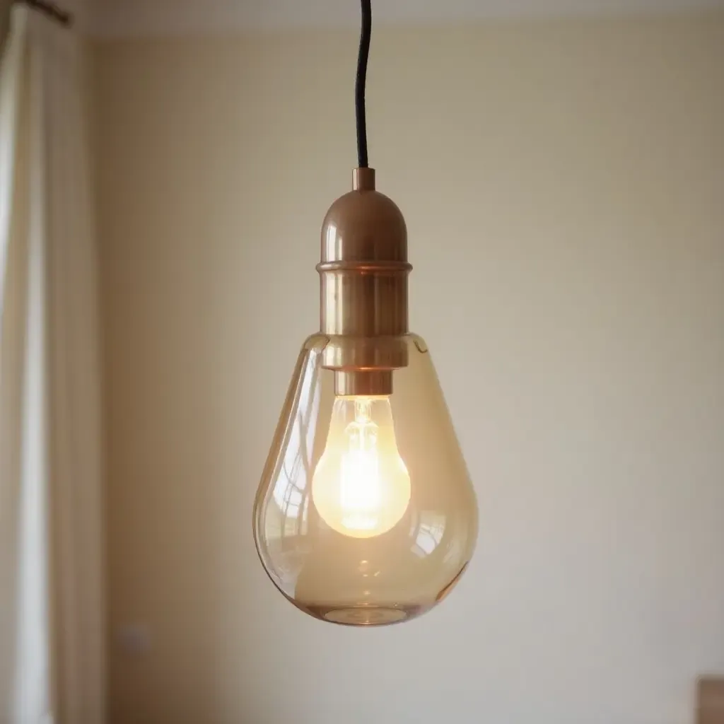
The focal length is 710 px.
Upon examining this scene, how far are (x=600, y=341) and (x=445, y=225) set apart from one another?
421mm

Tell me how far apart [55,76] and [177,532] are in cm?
98

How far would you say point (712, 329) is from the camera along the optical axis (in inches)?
60.2

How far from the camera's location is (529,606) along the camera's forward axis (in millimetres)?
1562

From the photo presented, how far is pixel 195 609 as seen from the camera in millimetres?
1619

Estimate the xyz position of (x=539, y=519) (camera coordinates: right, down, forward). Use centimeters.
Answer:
(39, 34, 155)

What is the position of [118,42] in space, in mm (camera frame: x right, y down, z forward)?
(-545, -714, 1592)

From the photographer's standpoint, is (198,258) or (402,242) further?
(198,258)

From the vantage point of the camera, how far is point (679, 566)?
154 cm

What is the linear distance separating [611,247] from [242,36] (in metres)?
0.93

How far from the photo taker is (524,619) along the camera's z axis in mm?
1565

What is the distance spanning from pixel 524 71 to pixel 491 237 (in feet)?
1.20

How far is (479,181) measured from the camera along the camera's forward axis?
5.06 ft

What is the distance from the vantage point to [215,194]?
5.19ft

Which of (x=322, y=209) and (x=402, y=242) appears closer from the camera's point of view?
(x=402, y=242)

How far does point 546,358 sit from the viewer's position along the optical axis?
5.07 feet

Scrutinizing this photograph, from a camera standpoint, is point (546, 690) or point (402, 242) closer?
point (402, 242)

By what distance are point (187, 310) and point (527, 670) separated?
1100 millimetres

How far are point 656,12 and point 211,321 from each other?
1165mm

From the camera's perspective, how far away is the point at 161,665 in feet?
5.38

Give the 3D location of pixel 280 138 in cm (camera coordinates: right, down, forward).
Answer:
(-18, -49, 157)
